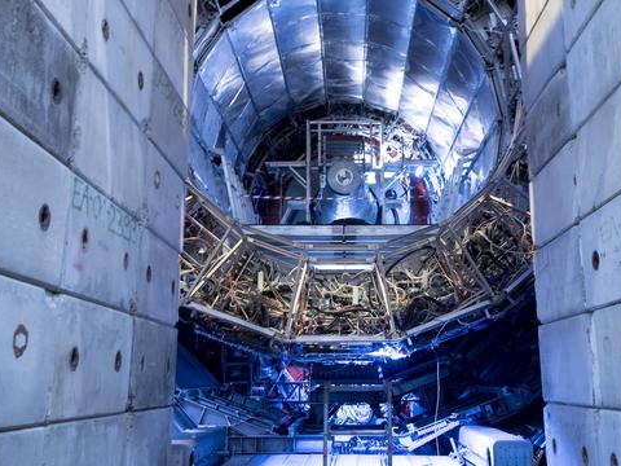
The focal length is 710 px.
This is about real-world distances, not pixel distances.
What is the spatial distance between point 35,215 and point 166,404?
2.52 m

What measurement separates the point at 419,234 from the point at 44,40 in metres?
7.81

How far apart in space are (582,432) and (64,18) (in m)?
3.55

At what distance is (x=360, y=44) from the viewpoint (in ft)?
44.2

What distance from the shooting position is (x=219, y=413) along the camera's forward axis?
481 inches

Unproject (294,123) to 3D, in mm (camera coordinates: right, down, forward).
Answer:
(-381, -2591, 16729)

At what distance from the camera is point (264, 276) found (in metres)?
10.1

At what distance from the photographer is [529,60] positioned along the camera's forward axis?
5174mm

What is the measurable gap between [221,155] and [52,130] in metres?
9.99

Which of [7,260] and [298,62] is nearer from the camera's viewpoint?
[7,260]

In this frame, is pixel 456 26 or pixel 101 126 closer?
pixel 101 126

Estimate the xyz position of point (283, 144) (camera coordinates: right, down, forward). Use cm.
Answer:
(-64, -215, 1716)

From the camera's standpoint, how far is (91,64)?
3.40 metres

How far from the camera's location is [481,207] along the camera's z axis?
936 centimetres

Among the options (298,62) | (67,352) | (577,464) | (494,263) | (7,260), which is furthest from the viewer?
(298,62)

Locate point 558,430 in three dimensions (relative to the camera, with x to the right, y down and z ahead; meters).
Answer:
(1.65, 1.31, 4.66)

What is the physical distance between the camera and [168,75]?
4941 millimetres

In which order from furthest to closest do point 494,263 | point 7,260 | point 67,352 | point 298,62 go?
point 298,62
point 494,263
point 67,352
point 7,260

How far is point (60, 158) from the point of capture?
10.0 ft

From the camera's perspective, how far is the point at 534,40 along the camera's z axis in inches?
198

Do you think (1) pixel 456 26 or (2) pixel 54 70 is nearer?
(2) pixel 54 70

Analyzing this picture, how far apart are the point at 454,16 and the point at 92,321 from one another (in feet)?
27.4

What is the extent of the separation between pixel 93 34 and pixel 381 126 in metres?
12.0
